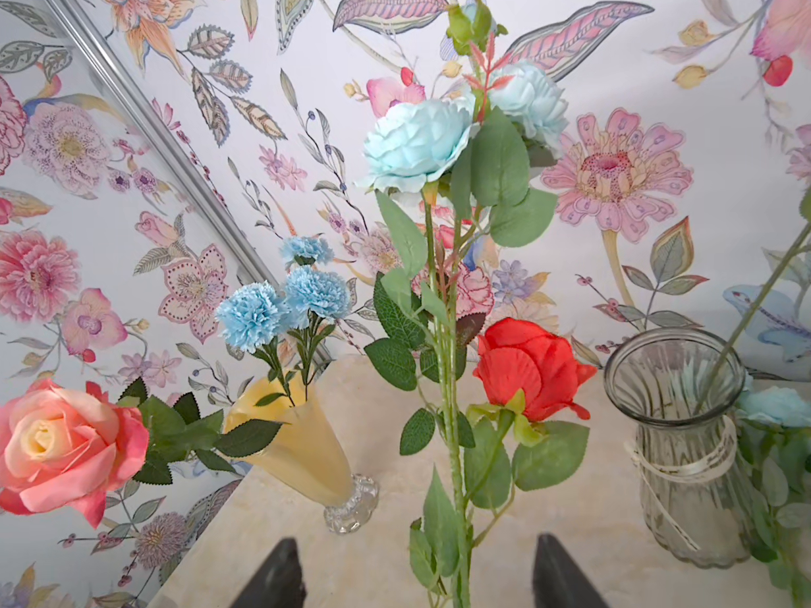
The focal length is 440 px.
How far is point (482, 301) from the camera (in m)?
0.694
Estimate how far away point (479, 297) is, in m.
0.691
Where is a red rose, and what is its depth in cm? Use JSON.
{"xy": [524, 356], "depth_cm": 27.8}
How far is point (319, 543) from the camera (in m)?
0.675
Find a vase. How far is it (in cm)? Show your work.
Pixel: (674, 377)
Opposite edges: (672, 328), (682, 560)
Span in the image = sqrt((682 - 672)**2 + (560 - 328)**2) = 232 px
True span ~ 22.2 cm
Depth = focal length * true span / span in the image = 440 * 22.2 / 232 = 42.1 cm
